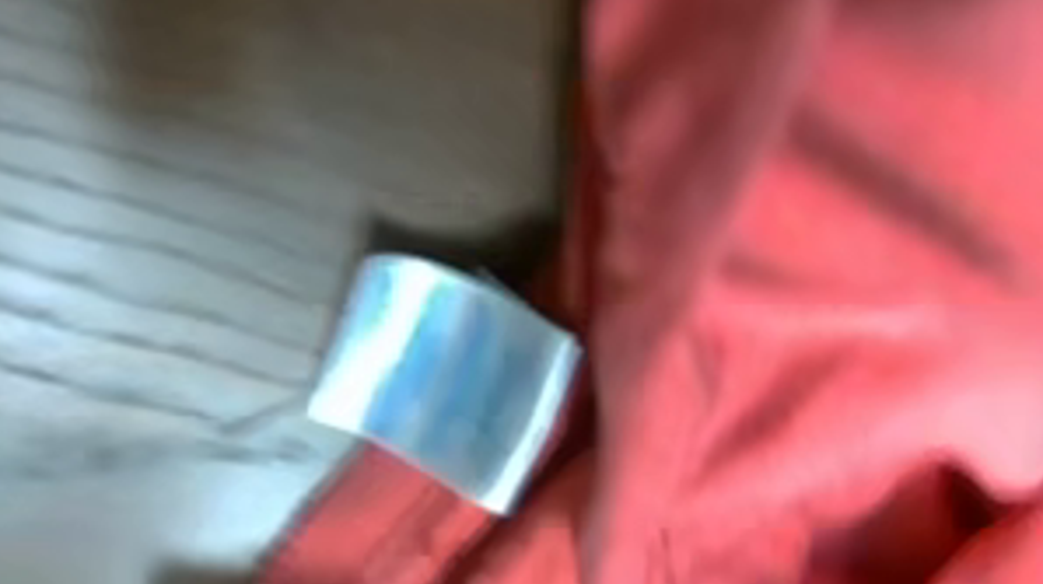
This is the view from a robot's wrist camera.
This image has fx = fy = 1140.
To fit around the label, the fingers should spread 4 centimeters.
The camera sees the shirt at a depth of 17 centimeters.
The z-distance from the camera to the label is 18 centimeters.
